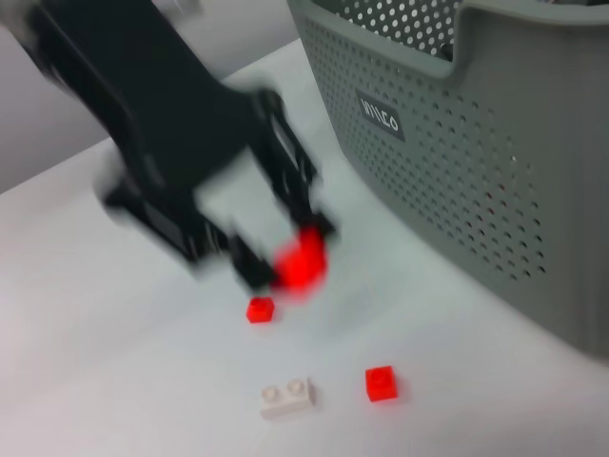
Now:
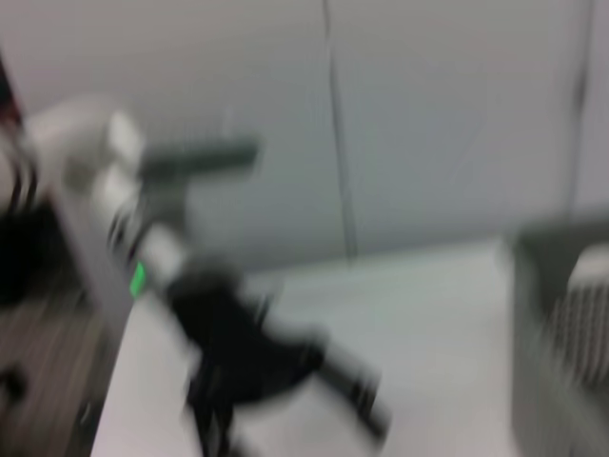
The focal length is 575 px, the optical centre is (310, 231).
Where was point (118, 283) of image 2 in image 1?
out of view
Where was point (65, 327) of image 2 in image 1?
out of view
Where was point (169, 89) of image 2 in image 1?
out of view
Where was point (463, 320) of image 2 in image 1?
[292, 76]
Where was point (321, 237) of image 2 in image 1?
hidden
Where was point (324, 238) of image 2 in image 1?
hidden
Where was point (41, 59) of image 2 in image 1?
out of view
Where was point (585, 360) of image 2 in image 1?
[378, 28]
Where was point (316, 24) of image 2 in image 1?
out of view
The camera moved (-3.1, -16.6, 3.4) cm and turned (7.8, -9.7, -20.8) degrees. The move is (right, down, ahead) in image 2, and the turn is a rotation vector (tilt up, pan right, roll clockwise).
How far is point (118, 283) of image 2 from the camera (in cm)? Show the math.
Same point in image 1: out of view, so can't triangulate
Estimated depth ≈ 87.3 cm
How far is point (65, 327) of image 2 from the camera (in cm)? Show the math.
Same point in image 1: out of view, so can't triangulate
Estimated depth ≈ 202.9 cm
